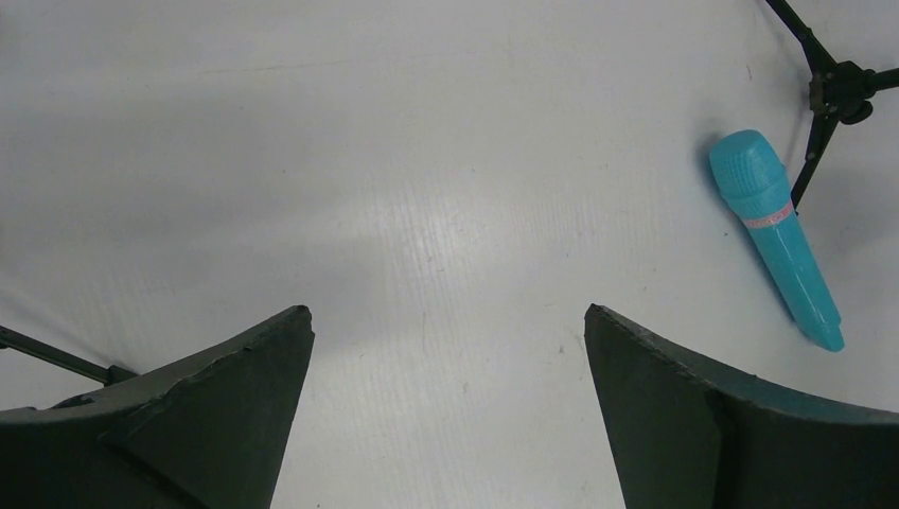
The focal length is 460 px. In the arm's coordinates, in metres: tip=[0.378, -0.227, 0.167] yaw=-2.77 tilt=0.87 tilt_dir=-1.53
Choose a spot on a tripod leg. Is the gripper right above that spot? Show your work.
Tripod leg: pixel (825, 122)
Going straight down, the gripper lands at: (368, 274)
Gap right in the image ≈ 0.371 m
Gap up in the image ≈ 0.116 m
Image right, in the arm's axes = (cos(yaw), sin(yaw)) = (cos(-2.77), sin(-2.77)) = (-0.932, -0.363)
Image up, in the arm's axes = (-sin(yaw), cos(yaw)) = (0.363, -0.932)
Move = gap right × image right + gap up × image up = 0.371 × (-0.932, -0.363) + 0.116 × (0.363, -0.932) = (-0.304, -0.243) m
New position = tip + move = (0.378, -0.227) + (-0.304, -0.243) = (0.074, -0.470) m
Distance to move = √((-0.304)² + (-0.243)²) = 0.389 m
Lined up (within 0.02 m)? 0.389 ≥ 0.02, so no
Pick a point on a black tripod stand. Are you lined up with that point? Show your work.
Black tripod stand: pixel (844, 85)
Going straight down, the gripper lands at: (368, 274)
Gap right in the image ≈ 0.373 m
Gap up in the image ≈ 0.144 m
Image right, in the arm's axes = (cos(yaw), sin(yaw)) = (cos(-2.77), sin(-2.77)) = (-0.932, -0.363)
Image up, in the arm's axes = (-sin(yaw), cos(yaw)) = (0.363, -0.932)
Move = gap right × image right + gap up × image up = 0.373 × (-0.932, -0.363) + 0.144 × (0.363, -0.932) = (-0.295, -0.270) m
New position = tip + move = (0.378, -0.227) + (-0.295, -0.270) = (0.083, -0.497) m
Distance to move = √((-0.295)² + (-0.270)²) = 0.400 m
Lined up (within 0.02 m)? 0.400 ≥ 0.02, so no
